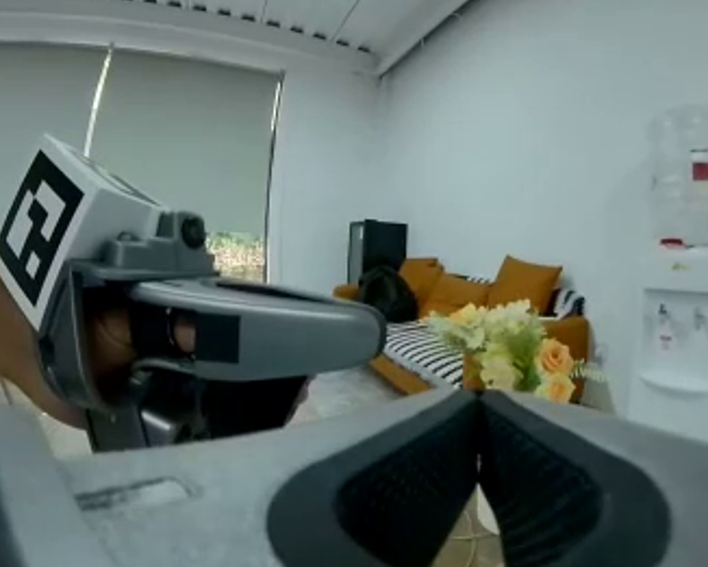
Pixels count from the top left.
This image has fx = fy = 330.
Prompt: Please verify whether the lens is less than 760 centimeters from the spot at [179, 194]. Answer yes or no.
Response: yes

